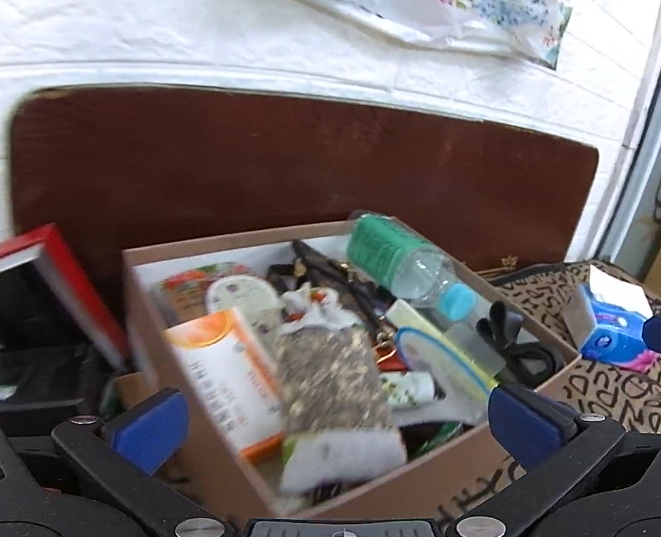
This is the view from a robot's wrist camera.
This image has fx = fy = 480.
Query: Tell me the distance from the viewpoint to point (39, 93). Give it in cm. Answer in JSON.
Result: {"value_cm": 29.3}
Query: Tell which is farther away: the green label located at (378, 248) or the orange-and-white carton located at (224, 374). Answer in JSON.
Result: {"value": "green label"}
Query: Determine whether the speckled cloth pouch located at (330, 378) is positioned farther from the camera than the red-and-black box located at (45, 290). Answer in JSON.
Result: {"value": false}
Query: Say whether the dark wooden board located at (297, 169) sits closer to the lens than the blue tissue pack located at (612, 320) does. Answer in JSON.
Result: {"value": true}
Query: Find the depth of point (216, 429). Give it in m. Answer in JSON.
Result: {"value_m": 0.236}
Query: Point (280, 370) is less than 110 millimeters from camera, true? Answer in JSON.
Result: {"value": false}
